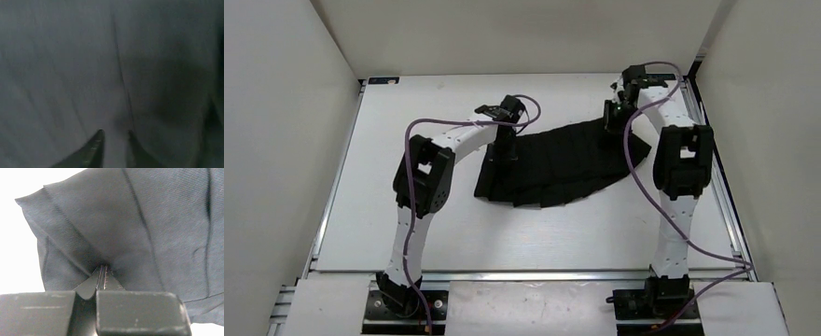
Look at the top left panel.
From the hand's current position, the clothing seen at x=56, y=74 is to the left.
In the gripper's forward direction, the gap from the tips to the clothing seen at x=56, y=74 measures 5.1 centimeters.
